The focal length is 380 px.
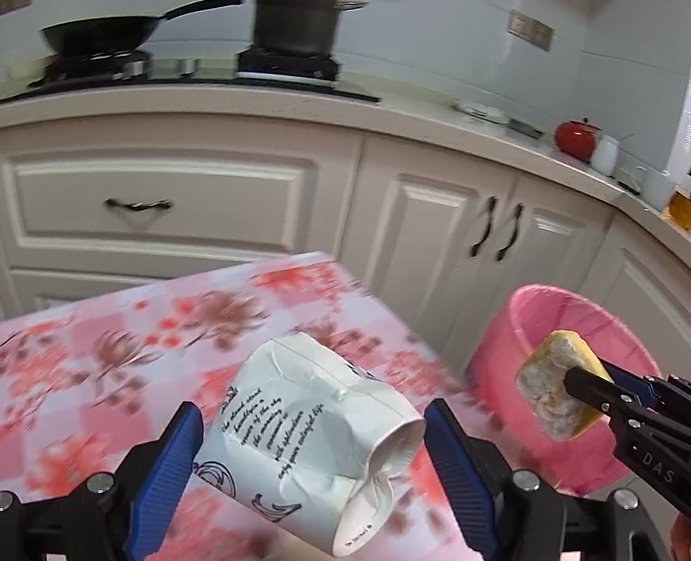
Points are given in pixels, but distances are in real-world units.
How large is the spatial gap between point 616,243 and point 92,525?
3.063 ft

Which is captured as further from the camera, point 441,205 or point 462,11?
point 462,11

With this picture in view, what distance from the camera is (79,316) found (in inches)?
12.86

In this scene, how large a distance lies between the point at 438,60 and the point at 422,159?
0.656m

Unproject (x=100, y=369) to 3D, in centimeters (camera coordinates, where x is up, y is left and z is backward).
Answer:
(-7.7, 22.0, -28.0)

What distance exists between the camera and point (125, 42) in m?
0.624

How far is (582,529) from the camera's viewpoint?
0.062 meters

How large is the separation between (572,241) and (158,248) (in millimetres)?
869

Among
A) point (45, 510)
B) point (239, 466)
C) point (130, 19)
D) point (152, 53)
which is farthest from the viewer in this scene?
point (152, 53)

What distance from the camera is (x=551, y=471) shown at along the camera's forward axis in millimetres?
286

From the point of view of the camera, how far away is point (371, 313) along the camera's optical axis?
0.434 meters

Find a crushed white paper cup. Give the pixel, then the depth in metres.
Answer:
(310, 448), 0.100 metres

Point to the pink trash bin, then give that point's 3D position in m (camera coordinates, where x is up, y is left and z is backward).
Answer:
(497, 368), at (-0.088, -0.160, -0.362)

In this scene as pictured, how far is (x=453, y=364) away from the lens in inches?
36.14

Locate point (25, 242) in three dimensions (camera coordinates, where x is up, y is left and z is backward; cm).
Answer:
(9.9, 66.9, -57.9)

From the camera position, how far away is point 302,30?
0.653m

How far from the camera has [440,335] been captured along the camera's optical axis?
2.802 ft

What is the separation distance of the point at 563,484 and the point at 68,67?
1.104 m

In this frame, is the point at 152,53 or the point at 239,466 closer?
the point at 239,466
